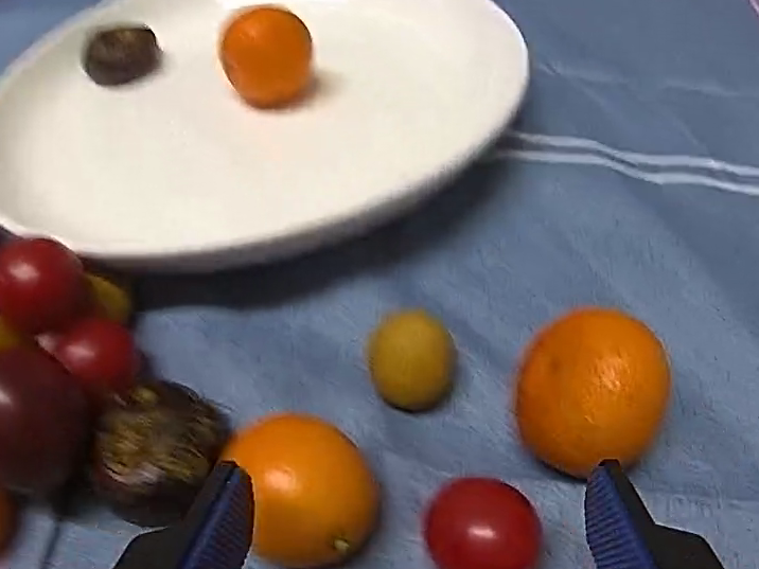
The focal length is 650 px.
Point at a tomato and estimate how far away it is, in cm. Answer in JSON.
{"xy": [479, 523], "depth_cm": 14.1}
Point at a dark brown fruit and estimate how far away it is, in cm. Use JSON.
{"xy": [161, 438], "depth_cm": 16.1}
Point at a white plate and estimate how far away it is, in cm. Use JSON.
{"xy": [161, 170], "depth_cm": 25.8}
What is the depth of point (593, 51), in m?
0.33
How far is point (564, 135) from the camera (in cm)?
27.6
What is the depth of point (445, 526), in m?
0.14
